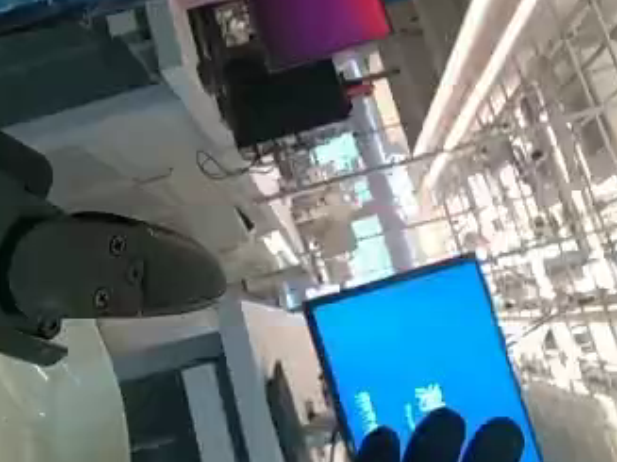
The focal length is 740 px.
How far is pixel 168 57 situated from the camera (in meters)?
1.52

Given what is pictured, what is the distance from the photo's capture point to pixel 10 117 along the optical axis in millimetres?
1815

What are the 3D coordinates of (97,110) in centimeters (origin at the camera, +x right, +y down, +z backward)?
(-52.6, -30.0, -178.4)

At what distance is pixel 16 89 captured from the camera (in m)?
1.85

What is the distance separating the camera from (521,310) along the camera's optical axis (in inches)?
227.21

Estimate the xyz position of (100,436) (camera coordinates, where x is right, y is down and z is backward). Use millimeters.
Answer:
(-129, 127, -461)

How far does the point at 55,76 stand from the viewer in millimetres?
1852

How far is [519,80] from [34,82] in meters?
4.30

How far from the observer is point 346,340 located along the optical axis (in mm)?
1437

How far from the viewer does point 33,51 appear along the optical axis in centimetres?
189.9

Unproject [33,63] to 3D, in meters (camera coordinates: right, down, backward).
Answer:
(-0.737, -0.447, -1.881)

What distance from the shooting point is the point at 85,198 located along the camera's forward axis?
2.36m

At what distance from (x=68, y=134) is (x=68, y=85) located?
132 millimetres

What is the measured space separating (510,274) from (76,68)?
4439 millimetres

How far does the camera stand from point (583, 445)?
5.87m
